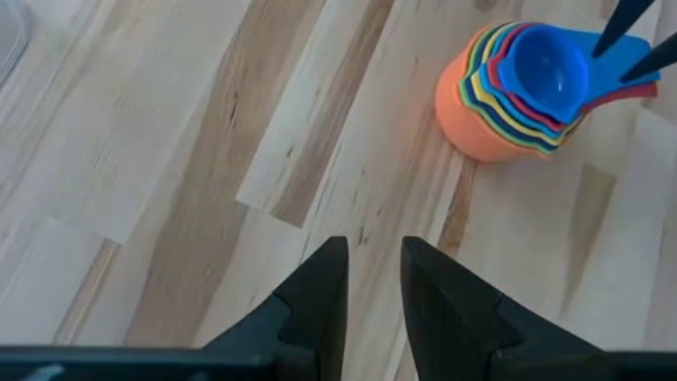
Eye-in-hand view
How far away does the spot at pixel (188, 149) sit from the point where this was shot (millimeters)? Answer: 270
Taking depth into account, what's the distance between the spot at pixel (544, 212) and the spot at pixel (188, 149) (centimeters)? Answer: 24.8
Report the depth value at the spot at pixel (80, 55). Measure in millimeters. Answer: 262
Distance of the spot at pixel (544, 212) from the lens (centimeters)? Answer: 32.8
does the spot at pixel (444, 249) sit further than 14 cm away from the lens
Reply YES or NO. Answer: YES
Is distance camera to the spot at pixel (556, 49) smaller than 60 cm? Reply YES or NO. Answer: YES
